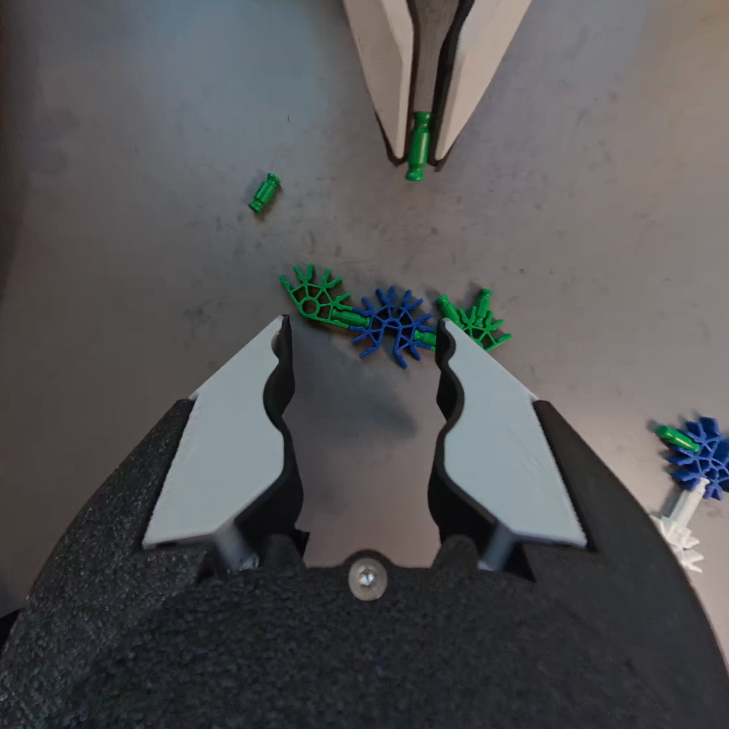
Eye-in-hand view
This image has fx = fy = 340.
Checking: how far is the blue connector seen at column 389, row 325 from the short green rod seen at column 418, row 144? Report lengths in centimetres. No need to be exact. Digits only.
7
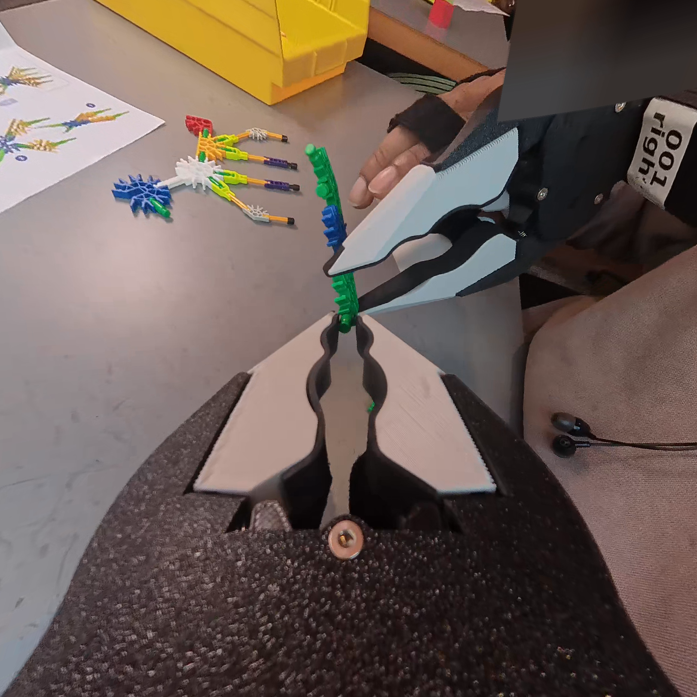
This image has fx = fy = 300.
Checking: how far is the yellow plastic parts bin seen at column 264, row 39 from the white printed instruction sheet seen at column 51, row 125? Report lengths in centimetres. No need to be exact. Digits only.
21
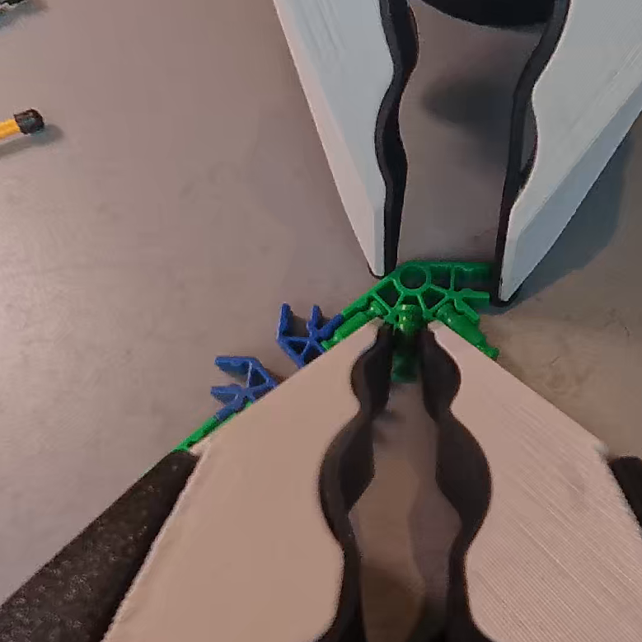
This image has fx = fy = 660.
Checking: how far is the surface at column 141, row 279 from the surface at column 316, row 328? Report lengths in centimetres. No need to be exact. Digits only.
5
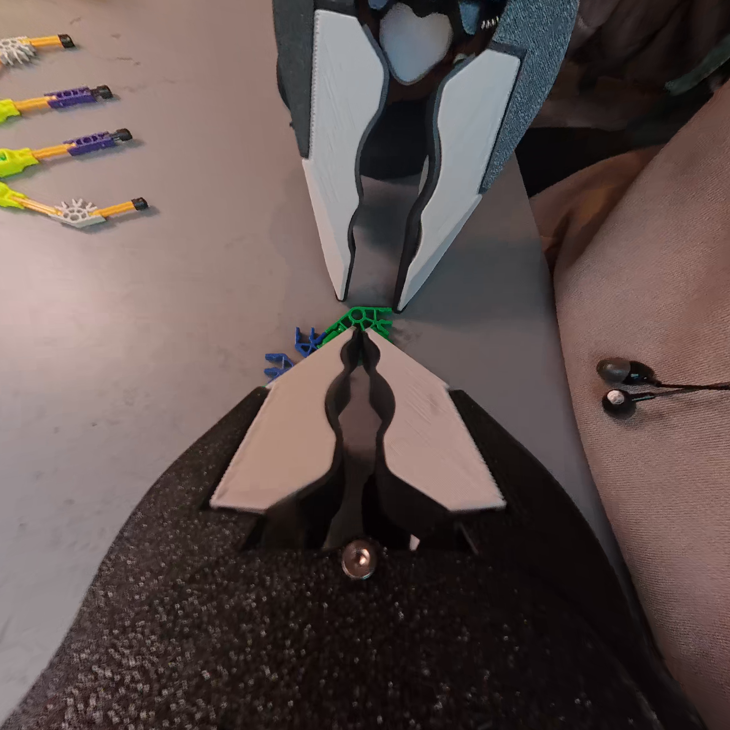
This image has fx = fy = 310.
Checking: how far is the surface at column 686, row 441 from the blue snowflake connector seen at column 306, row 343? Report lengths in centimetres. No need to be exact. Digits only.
17
